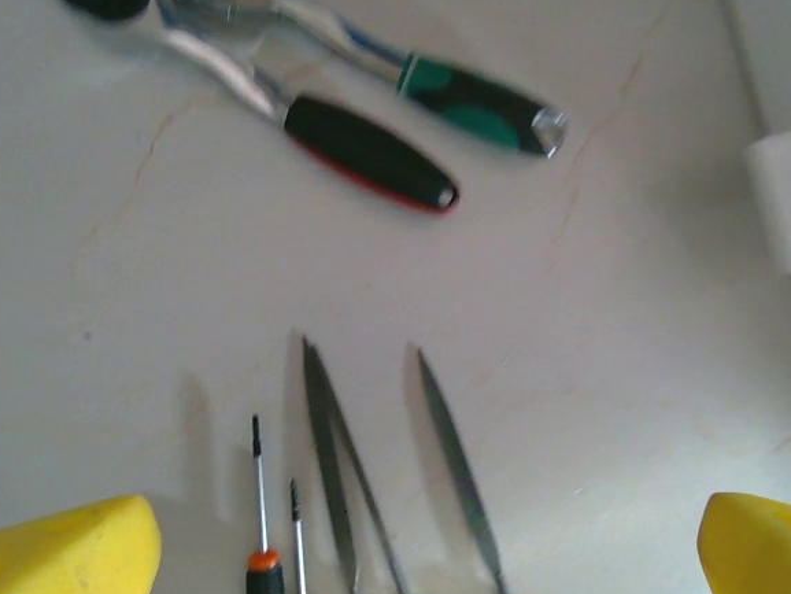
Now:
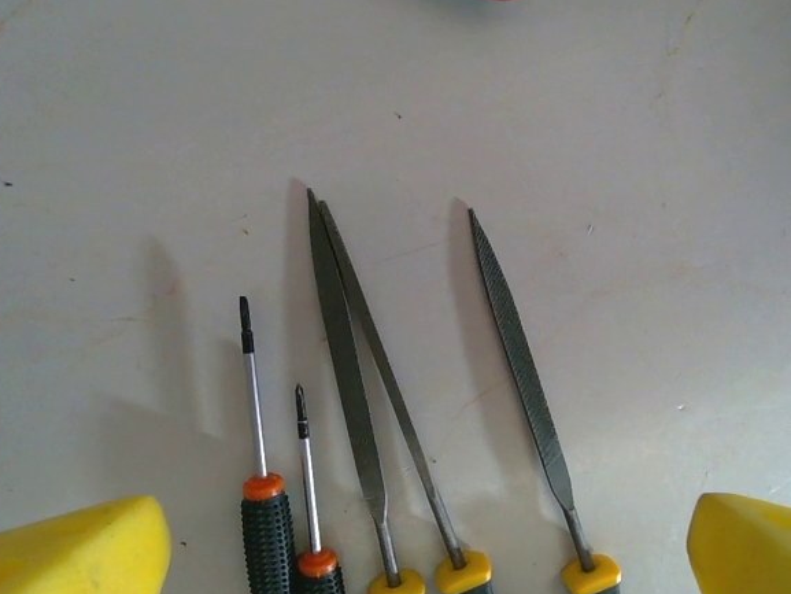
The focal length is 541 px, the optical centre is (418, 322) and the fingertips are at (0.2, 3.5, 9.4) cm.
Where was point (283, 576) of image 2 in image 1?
out of view
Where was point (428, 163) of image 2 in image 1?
[389, 317]
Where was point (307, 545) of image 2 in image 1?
out of view
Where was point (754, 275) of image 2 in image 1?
[625, 389]
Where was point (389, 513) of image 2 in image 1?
[359, 579]
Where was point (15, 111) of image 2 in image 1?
[98, 285]
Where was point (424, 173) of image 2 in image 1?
[386, 324]
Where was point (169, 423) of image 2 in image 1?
[192, 511]
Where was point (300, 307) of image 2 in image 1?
[295, 422]
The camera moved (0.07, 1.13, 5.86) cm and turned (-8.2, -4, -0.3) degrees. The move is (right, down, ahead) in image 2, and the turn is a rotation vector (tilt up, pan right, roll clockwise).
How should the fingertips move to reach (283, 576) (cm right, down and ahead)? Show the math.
Match in image 1: out of view, so can't triangulate
Depth by eye: about 14.8 cm
Right of the camera = (x - centre x) * depth / focal length = (283 - 418) * 14.8 / 541 = -3.7 cm
Down from the camera = (y - centre y) * depth / focal length = (576 - 322) * 14.8 / 541 = 6.9 cm
From the fingertips = (right, down, depth) - fingertips = (-3.7, 6.9, 14.8) - (0.2, 3.5, 9.4) = (-3.9, 3.4, 5.4) cm
Between the fingers? no
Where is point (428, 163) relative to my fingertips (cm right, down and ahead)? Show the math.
Match in image 1: (389, 317)
Lens distortion: small
With the camera's turn undone = (389, 317) rotated by (8.2, 4, 0.3) degrees = (427, 239)
Parallax in y = 239 - 163 = 76 px
Pixels from centre = 239 - 322 = -83 px
Depth = (focal length * move down - pixels from centre * move ahead) / parallax = (541 * 1.13 - (-83) * 5.86) / 76 = (611.33 - (-486.38)) / 76 = 1097.71 / 76 = 14.4 cm
Right of the camera = (x - centre x) * depth / focal length = (428 - 418) * 14.4 / 541 = 0.3 cm
Down from the camera = (y - centre y) * depth / focal length = (163 - 322) * 14.4 / 541 = -4.2 cm
From the fingertips = (right, down, depth) - fingertips = (0.3, -4.2, 14.4) - (0.2, 3.5, 9.4) = (0.1, -7.7, 5.0) cm
Between the fingers? no
